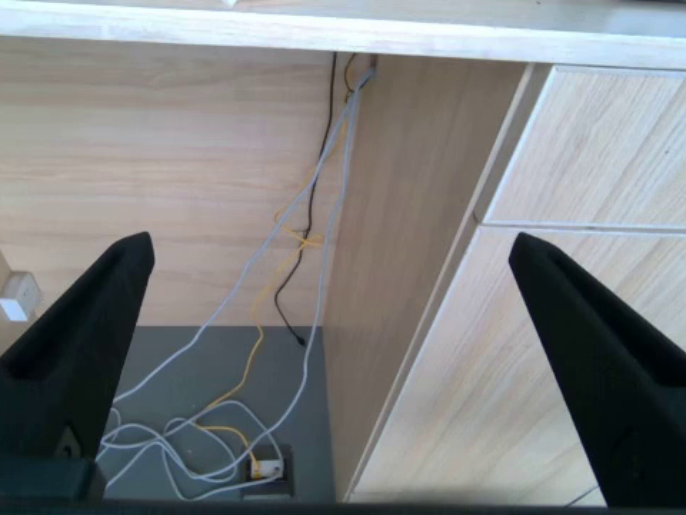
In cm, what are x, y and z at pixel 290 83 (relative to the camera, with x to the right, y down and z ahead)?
(-8.8, -28.5, 78.1)

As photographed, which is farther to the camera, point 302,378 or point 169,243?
point 302,378

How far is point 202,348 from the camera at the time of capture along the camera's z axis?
1.147 m

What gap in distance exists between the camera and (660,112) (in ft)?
1.129

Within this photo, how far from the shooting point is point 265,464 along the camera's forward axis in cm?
99.6

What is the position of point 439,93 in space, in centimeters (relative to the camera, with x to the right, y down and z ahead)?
(9.2, -15.7, 47.1)

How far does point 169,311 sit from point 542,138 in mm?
1017

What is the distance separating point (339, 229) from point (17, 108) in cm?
62.9

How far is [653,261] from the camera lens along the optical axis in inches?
18.93

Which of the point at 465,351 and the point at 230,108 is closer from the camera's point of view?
the point at 465,351

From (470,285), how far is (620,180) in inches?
5.74

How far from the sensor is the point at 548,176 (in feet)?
1.236

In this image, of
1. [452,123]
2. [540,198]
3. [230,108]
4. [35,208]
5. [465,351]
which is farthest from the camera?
[35,208]

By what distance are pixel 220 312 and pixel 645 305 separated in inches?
35.52

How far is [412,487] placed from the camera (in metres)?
0.814

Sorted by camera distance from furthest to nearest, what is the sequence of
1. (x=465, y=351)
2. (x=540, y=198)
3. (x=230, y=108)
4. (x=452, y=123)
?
1. (x=230, y=108)
2. (x=465, y=351)
3. (x=452, y=123)
4. (x=540, y=198)

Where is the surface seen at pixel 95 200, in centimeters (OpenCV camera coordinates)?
(-49.8, -11.1, 90.4)

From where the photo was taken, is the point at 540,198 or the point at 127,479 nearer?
the point at 540,198

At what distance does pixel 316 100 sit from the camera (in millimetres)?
805

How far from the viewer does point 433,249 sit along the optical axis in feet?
1.571

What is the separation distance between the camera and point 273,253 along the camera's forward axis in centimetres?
104.8

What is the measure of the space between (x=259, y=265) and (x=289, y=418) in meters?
0.358

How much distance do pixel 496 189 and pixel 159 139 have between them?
65.6 cm
